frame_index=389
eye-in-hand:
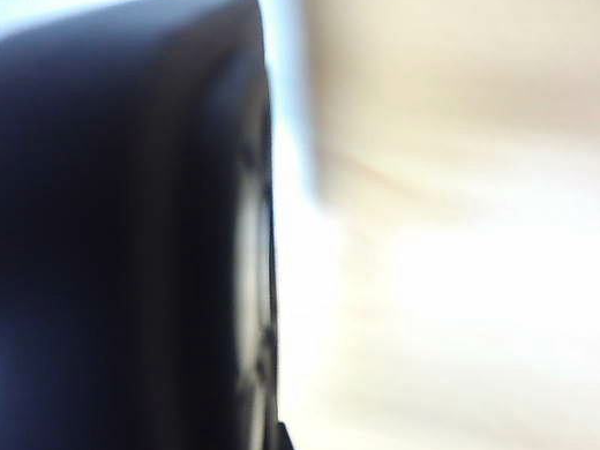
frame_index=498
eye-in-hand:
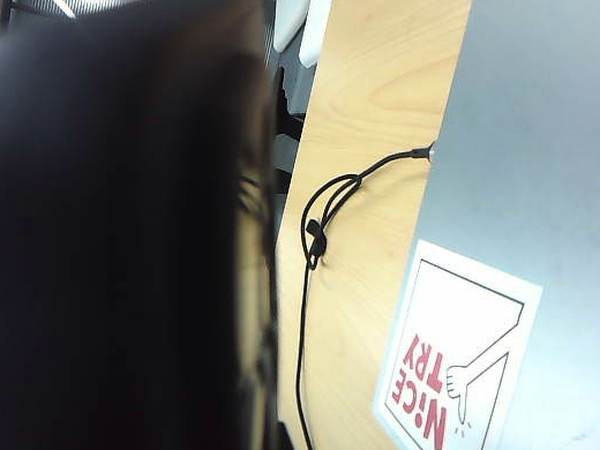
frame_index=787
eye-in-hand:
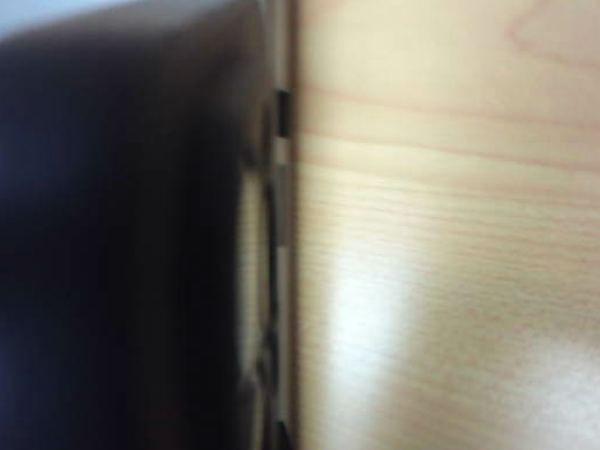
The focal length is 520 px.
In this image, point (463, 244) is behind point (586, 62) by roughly 2.1 centimetres.
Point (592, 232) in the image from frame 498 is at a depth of 15.9 centimetres.
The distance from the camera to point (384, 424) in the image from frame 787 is 16.5 centimetres.
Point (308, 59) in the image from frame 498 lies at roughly 231.7 centimetres from the camera.
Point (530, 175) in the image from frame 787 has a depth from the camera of 13.2 centimetres.
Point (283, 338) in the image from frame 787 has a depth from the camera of 17.8 centimetres.
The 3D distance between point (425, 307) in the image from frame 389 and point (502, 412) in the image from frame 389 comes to 4.6 centimetres.
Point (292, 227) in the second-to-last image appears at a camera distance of 59.3 centimetres.
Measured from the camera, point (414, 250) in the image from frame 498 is 26.2 centimetres away.
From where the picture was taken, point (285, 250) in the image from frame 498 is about 60.2 centimetres away.
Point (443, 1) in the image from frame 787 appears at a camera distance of 13.9 centimetres.
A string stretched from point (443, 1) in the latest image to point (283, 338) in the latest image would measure 11.3 centimetres.
